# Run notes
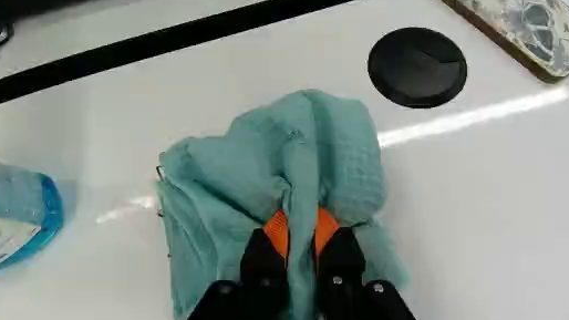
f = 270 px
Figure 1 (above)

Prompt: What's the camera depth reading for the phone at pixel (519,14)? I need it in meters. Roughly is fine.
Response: 0.25 metres

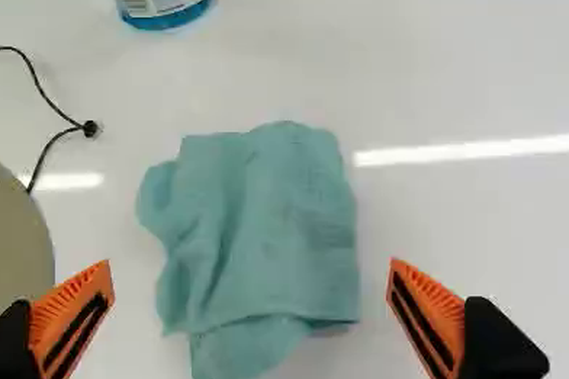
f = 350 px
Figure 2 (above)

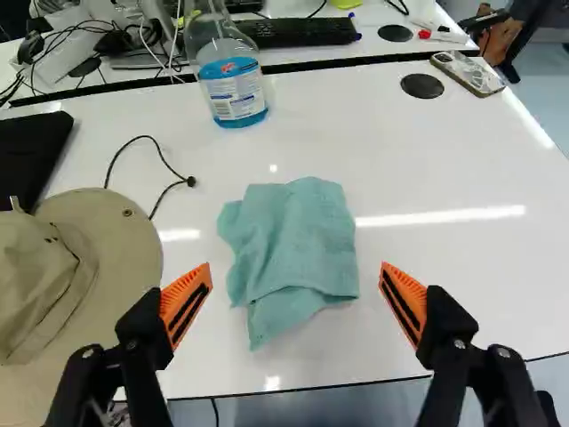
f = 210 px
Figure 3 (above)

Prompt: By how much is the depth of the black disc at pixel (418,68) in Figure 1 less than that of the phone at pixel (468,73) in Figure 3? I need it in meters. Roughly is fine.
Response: 0.21 metres

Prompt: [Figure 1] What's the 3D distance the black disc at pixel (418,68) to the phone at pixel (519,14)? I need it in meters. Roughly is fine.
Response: 0.11 metres

